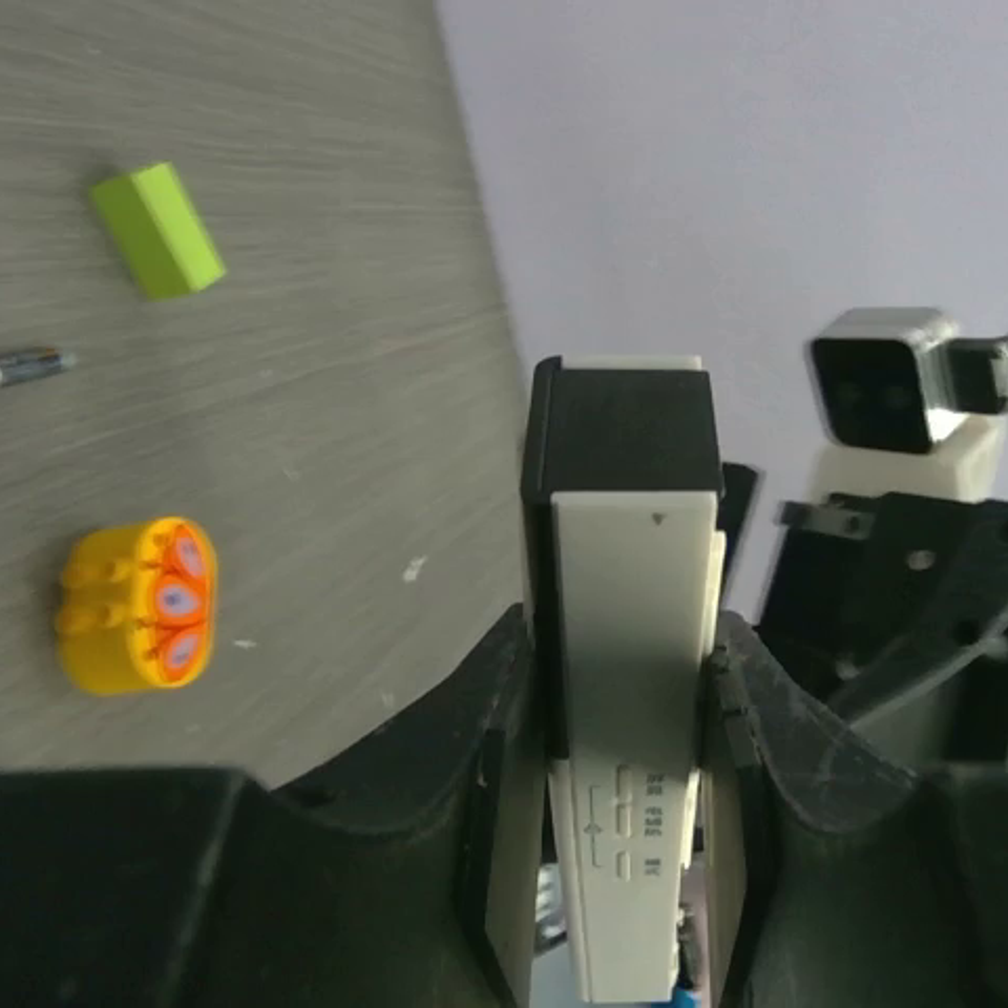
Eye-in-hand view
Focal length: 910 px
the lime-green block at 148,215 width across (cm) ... 3
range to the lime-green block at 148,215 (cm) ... 36
